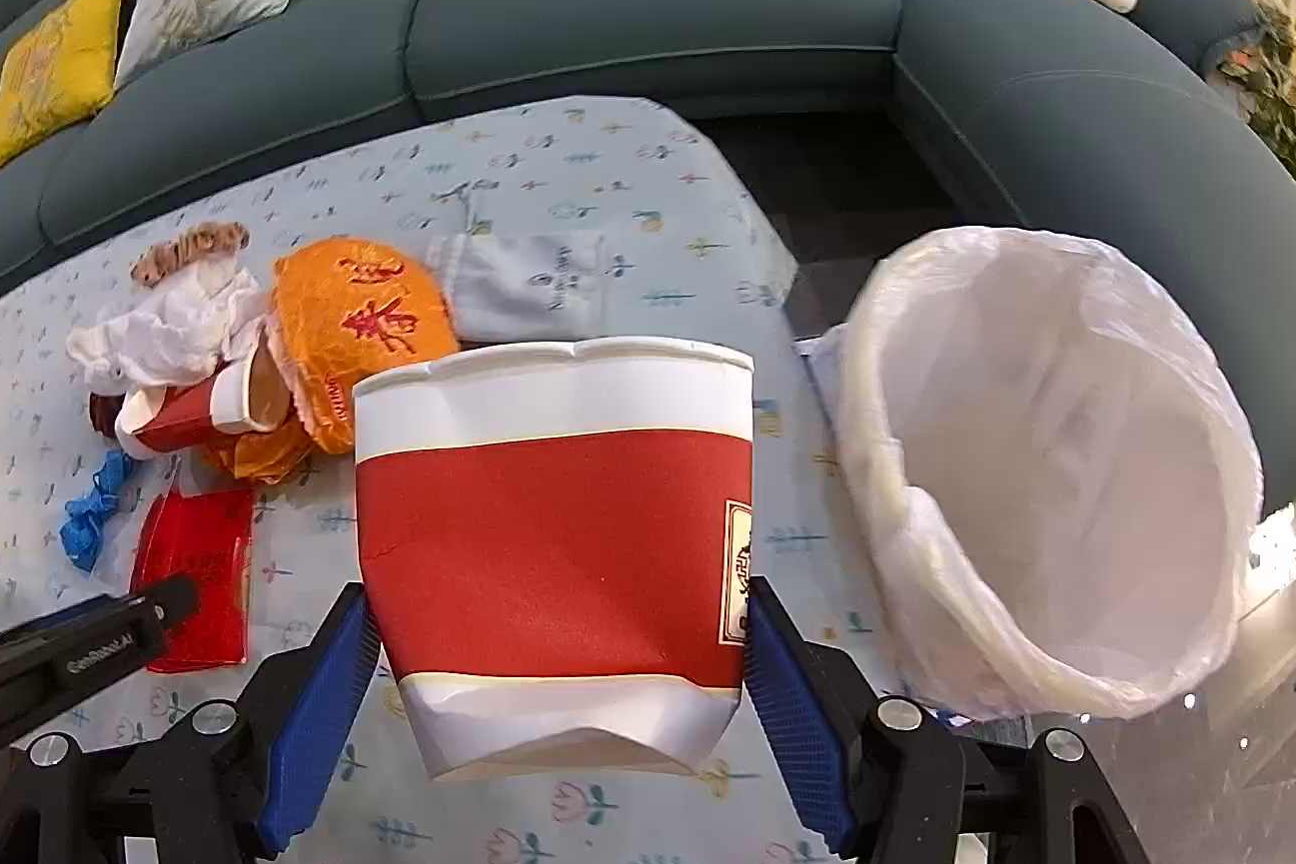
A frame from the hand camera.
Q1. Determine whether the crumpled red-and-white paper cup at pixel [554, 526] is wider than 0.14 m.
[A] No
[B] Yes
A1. A

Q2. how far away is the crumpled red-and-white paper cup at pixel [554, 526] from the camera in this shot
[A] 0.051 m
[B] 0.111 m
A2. B

